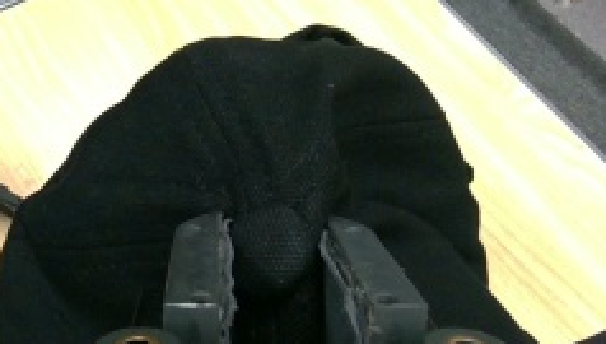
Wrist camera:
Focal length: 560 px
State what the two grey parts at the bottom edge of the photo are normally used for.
Gripping things
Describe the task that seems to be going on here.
Grasping a black cloth item
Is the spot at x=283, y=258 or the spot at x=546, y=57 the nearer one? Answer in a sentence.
Of the two, the spot at x=283, y=258 and the spot at x=546, y=57, the one nearest the camera is the spot at x=283, y=258.
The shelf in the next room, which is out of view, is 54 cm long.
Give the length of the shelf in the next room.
The shelf in the next room is 54 cm long.
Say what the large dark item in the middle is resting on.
A light wood-look table
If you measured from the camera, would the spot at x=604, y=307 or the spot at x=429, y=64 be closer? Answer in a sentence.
For the spot at x=604, y=307 versus the spot at x=429, y=64, closer to the camera is the spot at x=604, y=307.
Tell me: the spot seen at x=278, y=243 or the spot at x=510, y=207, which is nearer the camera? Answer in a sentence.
Between the spot seen at x=278, y=243 and the spot at x=510, y=207, the lens is nearest to the spot seen at x=278, y=243.
